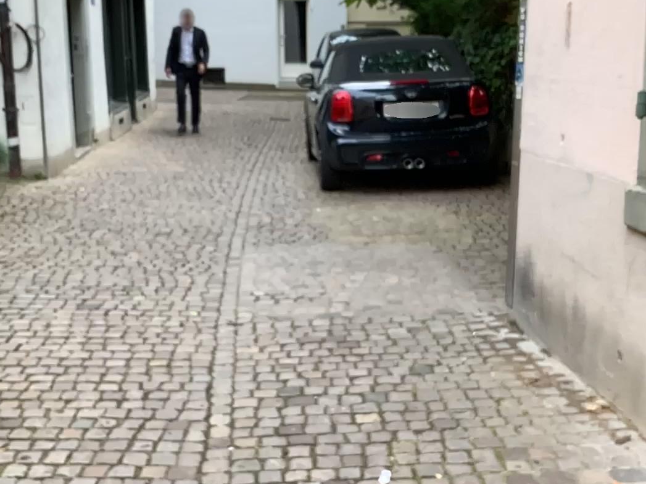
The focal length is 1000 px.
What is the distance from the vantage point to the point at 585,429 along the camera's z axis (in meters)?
3.71

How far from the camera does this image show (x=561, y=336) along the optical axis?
444cm

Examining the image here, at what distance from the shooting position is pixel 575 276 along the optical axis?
424 cm

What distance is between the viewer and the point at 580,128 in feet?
13.5

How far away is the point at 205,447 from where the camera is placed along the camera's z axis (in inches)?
143

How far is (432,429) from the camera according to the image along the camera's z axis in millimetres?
3759

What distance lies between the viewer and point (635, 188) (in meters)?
3.63

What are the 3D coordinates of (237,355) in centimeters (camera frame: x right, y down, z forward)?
(-40, 53, 466)

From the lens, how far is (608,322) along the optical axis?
3934 millimetres

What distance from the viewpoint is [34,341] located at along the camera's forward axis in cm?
476
